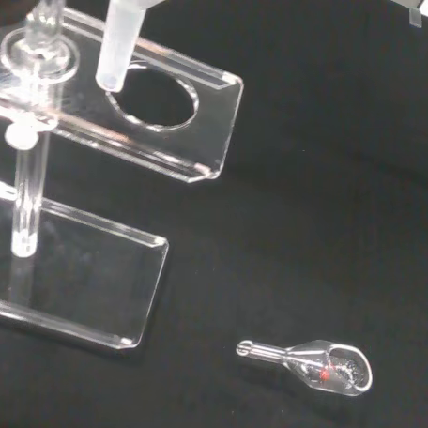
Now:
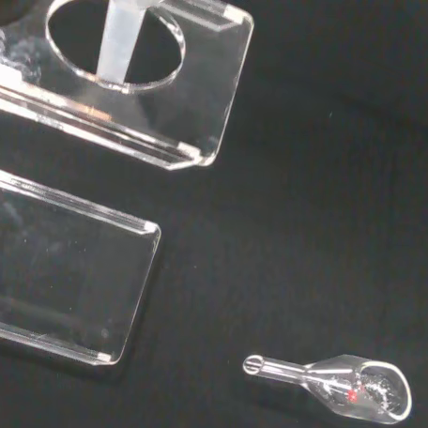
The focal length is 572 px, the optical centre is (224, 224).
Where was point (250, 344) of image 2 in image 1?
[241, 334]
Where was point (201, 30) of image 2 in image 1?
[207, 89]
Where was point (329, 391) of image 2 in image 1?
[306, 371]
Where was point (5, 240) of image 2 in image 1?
[46, 251]
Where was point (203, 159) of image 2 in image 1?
[211, 174]
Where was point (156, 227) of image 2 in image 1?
[164, 241]
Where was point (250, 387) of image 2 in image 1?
[241, 367]
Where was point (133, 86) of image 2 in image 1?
[163, 127]
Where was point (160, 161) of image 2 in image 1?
[183, 177]
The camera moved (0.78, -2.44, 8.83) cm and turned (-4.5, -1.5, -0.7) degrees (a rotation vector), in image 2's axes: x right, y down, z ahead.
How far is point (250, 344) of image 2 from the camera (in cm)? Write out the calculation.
Same point in image 1: (241, 334)
Lens distortion: small
Corrected for the turn = (241, 334) rotated by (4.5, 1.5, 0.7) degrees = (255, 288)
Disparity in y = 288 - 344 = -56 px
Pixels from centre = 288 - 224 = 64 px
Depth = (focal length * move down - pixels from centre * move ahead) / disparity = (572 * (-2.44) - 64 * 8.83) / (-56) = (-1395.68 - 565.12) / (-56) = -1960.8 / (-56) = 35.0 cm
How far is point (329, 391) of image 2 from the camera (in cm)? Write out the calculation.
Same point in image 1: (306, 371)
Lens distortion: small
Corrected for the turn = (306, 371) rotated by (4.5, 1.5, 0.7) degrees = (318, 326)
Disparity in y = 326 - 391 = -65 px
Pixels from centre = 326 - 224 = 102 px
Depth = (focal length * move down - pixels from centre * move ahead) / disparity = (572 * (-2.44) - 102 * 8.83) / (-65) = (-1395.68 - 900.66) / (-65) = -2296.34 / (-65) = 35.3 cm
